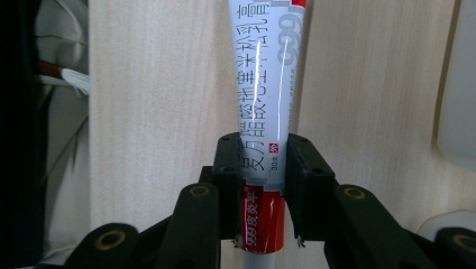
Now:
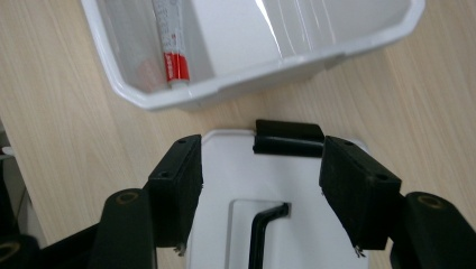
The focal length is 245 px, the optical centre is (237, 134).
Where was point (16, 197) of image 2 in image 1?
[57, 147]
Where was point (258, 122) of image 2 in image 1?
out of view
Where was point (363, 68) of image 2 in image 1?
out of view
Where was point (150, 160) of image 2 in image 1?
hidden
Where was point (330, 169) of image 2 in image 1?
on the gripper
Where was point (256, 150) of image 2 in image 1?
out of view
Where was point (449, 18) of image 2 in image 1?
out of view
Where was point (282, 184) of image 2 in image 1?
out of view
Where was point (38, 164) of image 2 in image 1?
[125, 144]
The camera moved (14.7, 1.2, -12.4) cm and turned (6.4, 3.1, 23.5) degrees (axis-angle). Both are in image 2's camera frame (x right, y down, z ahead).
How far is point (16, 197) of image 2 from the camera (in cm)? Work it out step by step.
Same point in image 1: (57, 147)
Lens distortion: small
With the camera's turn undone = (57, 147) rotated by (-6.4, -3.1, -23.5) degrees = (58, 254)
Parallax in y = 254 - 197 = 57 px
Pixels from centre = 254 - 134 = 120 px
Depth = (focal length × move down - pixels from centre × move ahead) / parallax = (245 × 1.2 - 120 × (-12.4)) / 57 = (294 - (-1488)) / 57 = 1782 / 57 = 31.3 cm
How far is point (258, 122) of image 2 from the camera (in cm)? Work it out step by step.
Same point in image 1: out of view, so can't triangulate
Depth by eye ≈ 24.6 cm
